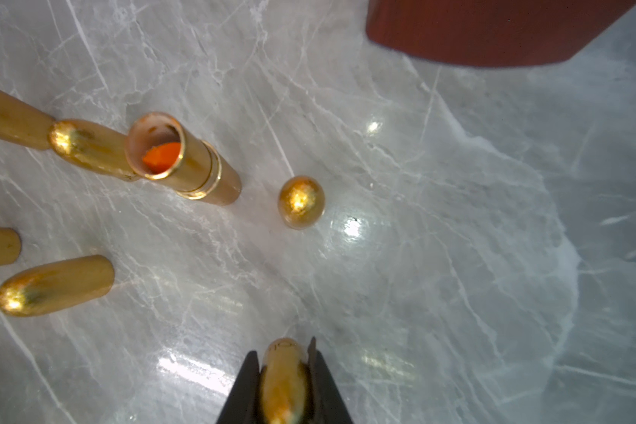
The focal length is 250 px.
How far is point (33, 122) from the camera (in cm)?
11.7
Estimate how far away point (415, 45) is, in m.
0.12
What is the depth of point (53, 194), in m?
0.13
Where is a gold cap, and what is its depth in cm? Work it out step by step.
Location: (285, 393)
Edge pixels: (259, 394), (310, 394)
Span in the image = 310 − 259 = 51 px
Real span ≈ 1.5 cm
Depth = focal length × real span ÷ span in the image = 250 × 1.5 ÷ 51 = 7.4 cm
